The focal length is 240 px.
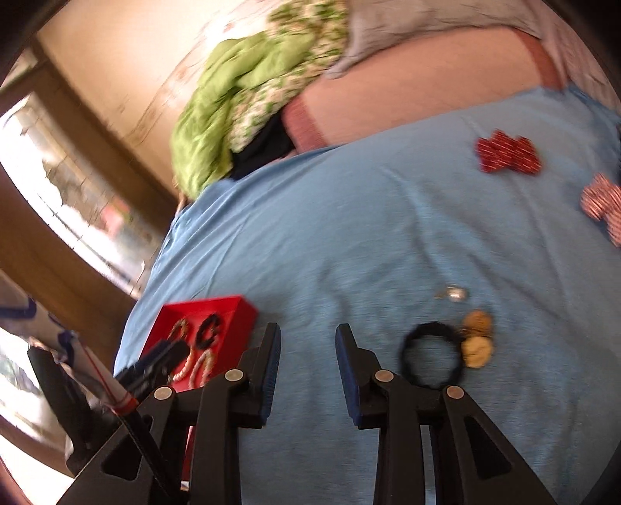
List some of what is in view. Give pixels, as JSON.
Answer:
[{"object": "red bow", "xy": [509, 154]}, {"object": "black bracelet", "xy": [431, 359]}, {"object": "red-and-white striped bow", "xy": [602, 202]}]

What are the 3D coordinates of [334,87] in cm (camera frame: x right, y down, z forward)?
(6.8, -43.1, 44.7)

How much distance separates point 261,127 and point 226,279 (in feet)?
1.529

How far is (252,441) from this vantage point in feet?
0.591

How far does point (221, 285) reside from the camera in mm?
390

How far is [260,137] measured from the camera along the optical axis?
0.618 m

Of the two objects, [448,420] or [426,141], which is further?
[426,141]

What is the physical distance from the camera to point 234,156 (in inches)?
27.06

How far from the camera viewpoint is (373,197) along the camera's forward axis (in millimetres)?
315

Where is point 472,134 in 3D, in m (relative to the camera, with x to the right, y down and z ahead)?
(0.274, -0.220, 0.274)

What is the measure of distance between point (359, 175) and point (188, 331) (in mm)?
385

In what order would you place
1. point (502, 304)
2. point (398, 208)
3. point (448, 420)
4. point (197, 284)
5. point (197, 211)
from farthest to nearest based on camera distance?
point (197, 211), point (197, 284), point (398, 208), point (502, 304), point (448, 420)

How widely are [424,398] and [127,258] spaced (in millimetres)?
1239

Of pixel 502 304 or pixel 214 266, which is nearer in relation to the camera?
pixel 502 304

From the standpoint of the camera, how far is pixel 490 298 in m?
0.149

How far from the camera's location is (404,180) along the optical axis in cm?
30.1

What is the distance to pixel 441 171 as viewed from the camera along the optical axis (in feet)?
0.881

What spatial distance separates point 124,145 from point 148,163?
0.642 ft
